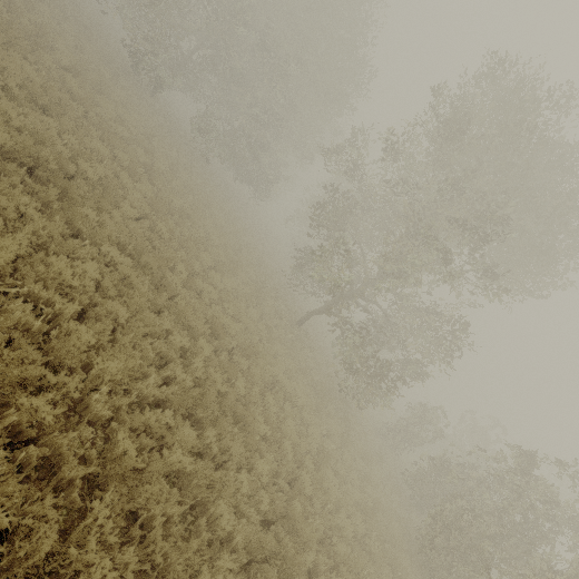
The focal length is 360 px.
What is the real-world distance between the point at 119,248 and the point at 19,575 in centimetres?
747

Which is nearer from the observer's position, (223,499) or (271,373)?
(223,499)

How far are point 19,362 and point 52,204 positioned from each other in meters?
4.58

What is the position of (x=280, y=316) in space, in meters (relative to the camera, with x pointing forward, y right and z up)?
(17.80, -0.50, -1.40)

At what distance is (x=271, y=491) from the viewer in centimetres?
750

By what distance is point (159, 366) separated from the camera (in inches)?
298

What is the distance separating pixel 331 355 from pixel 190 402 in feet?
60.7

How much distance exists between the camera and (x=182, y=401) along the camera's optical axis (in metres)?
7.01

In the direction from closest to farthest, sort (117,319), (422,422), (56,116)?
(117,319), (56,116), (422,422)

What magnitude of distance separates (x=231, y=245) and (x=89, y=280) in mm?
13159

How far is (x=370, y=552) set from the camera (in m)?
10.2

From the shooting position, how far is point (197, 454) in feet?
22.7

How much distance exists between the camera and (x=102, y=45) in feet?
77.7

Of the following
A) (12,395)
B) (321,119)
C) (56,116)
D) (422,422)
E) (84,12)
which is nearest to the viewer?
(12,395)

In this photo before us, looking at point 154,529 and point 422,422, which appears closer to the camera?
point 154,529

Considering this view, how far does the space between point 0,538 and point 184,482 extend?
2857 millimetres

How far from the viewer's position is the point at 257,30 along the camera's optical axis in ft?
81.7

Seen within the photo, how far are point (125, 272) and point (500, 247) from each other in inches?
697

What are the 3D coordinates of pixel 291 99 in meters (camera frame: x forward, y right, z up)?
(28.17, 0.09, 14.70)

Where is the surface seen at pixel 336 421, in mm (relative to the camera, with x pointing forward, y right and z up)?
(15532, 2057, -5821)

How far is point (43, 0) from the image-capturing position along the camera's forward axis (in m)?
16.7

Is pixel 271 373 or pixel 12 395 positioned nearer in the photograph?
pixel 12 395

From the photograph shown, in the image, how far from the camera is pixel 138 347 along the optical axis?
22.7ft
